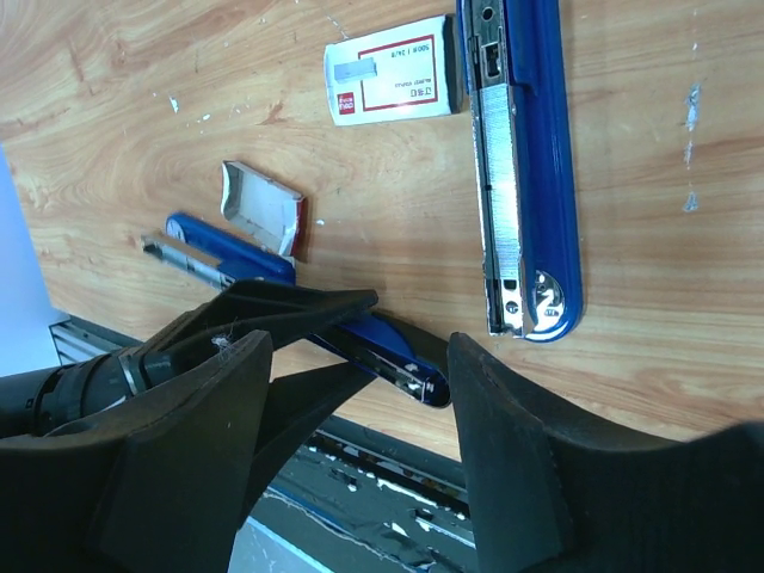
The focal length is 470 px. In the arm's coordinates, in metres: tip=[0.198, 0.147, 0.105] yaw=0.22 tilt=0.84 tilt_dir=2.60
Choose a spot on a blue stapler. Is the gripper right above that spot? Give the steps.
Blue stapler: pixel (510, 36)
Going straight down, the gripper lands at: (492, 274)
Error right in the picture ~ 0.012 m
Error up in the picture ~ 0.097 m
Picture right, in the arm's axes = (cos(yaw), sin(yaw)) = (cos(0.22), sin(0.22)) = (0.976, 0.218)
Picture up, in the arm's axes = (-sin(yaw), cos(yaw)) = (-0.218, 0.976)
Move = error right * picture right + error up * picture up = 0.012 * (0.976, 0.218) + 0.097 * (-0.218, 0.976) = (-0.009, 0.097) m
Target = tip + move = (0.198, 0.147) + (-0.009, 0.097) = (0.189, 0.244) m
Length of the move = sqrt((-0.009)**2 + 0.097**2) = 0.097 m
Lined up (within 0.02 m)? 0.097 >= 0.02, so no
